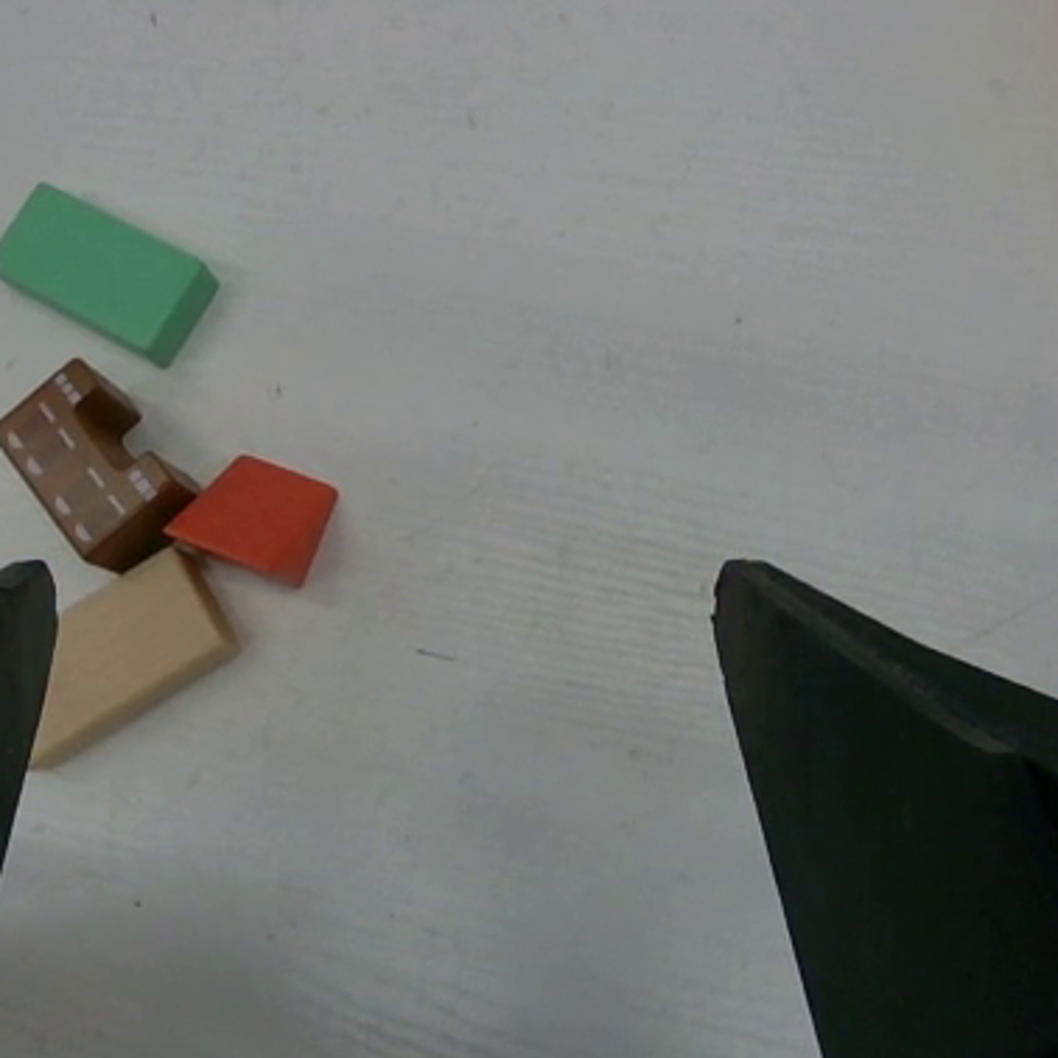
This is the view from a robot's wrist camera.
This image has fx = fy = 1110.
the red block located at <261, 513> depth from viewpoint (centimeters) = 26.6
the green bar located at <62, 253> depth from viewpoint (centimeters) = 29.2
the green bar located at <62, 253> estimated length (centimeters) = 5.7
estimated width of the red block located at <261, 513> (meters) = 0.031
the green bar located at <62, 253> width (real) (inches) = 1.1
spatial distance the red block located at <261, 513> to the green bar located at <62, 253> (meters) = 0.091
